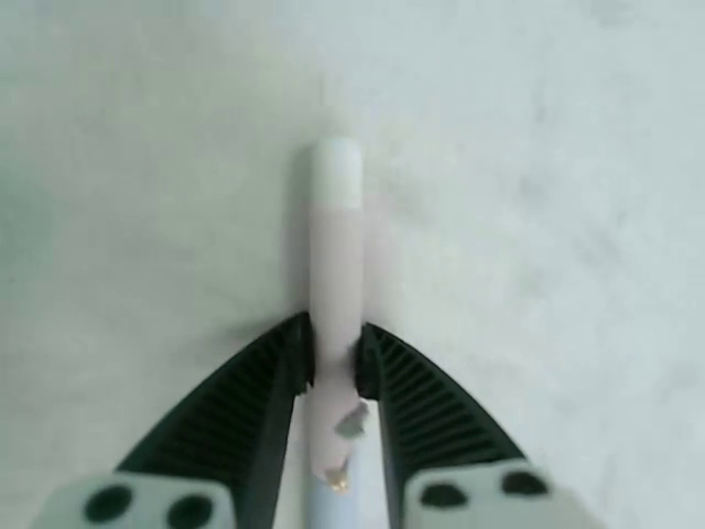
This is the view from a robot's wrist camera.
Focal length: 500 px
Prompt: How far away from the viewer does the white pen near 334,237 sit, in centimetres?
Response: It's 12.2 cm away.

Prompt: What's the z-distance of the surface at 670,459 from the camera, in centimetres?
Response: The surface at 670,459 sits about 13.7 cm away.

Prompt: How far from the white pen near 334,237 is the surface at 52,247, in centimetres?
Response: The distance is about 6.8 cm.

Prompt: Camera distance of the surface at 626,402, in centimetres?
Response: Its depth is about 13.4 cm.

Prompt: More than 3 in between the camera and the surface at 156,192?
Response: Yes.

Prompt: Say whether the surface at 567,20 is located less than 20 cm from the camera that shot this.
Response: Yes.

